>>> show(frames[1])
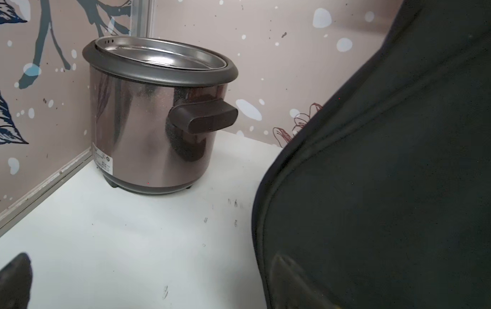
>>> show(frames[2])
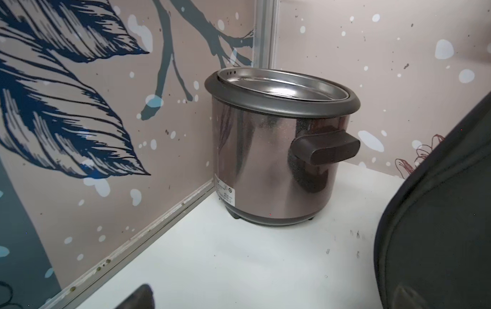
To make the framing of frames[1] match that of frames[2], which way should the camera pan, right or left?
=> left
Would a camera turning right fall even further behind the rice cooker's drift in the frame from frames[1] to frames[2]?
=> no
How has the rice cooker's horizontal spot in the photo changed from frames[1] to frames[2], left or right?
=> right
